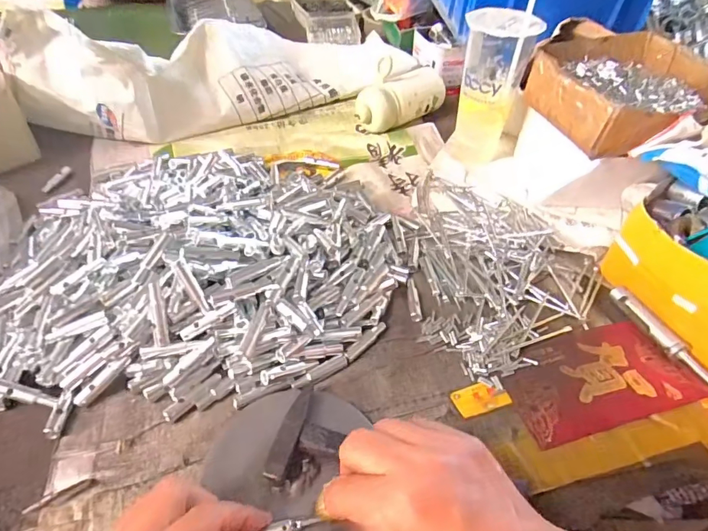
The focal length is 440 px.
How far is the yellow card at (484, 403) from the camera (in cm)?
36.3
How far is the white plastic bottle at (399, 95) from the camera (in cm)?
67.2
